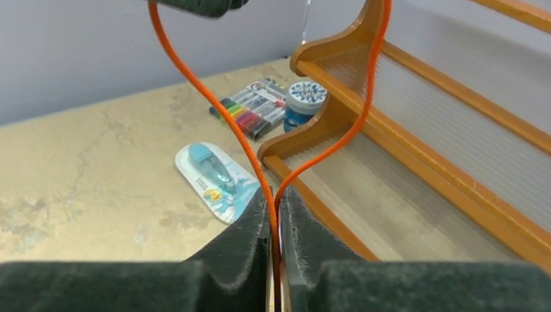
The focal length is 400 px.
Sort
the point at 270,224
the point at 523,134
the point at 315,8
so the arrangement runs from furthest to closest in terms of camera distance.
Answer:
the point at 315,8, the point at 523,134, the point at 270,224

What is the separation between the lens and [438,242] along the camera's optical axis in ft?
1.606

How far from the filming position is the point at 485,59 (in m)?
0.499

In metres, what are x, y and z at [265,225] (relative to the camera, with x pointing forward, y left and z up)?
(0.102, 0.003, -0.018)

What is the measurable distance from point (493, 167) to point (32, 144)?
1.985 feet

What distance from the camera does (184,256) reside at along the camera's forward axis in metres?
0.451

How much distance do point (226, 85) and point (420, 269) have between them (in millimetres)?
700

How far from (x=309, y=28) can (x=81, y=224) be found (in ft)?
1.918

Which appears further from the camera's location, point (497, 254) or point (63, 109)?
point (63, 109)

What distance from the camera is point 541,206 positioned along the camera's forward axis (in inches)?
16.09

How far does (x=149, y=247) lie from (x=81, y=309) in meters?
0.454

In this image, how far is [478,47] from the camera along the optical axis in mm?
503

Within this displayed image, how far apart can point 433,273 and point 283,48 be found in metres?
0.851

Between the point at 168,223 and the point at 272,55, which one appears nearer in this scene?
the point at 168,223

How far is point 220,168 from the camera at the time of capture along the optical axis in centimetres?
53.5

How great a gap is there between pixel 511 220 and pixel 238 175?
1.096ft

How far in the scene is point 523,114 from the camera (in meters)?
0.471

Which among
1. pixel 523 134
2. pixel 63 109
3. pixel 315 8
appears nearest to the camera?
pixel 523 134

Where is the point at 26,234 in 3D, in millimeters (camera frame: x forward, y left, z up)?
(459, 287, -91)

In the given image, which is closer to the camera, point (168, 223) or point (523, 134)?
point (523, 134)

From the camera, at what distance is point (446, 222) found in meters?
0.513

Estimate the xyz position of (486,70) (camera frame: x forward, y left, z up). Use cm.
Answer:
(50.1, -27.0, 10.9)

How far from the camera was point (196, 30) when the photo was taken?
0.714 m
